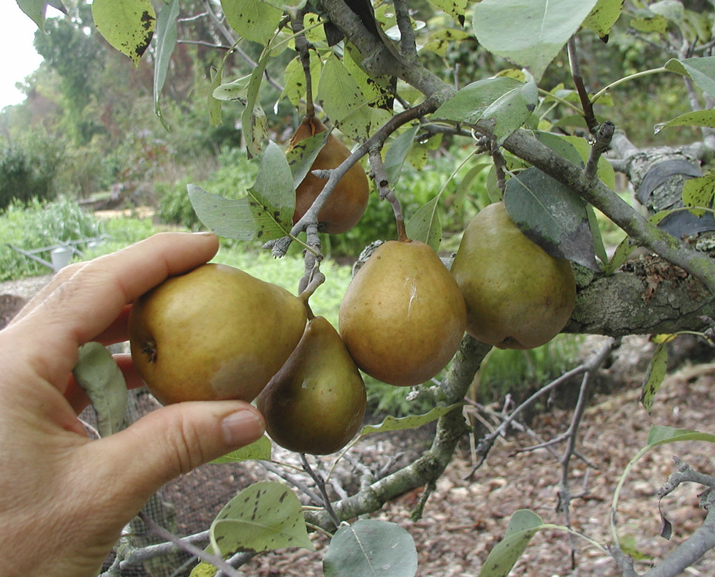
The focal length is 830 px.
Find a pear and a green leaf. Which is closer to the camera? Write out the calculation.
Pear: at (213, 335), depth ≈ 34.2 cm
Green leaf: at (260, 520), depth ≈ 40.9 cm
Depths: 34.2 < 40.9
Closer to the camera: pear
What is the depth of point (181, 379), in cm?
34.7
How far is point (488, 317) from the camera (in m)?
0.42
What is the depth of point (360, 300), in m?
0.39
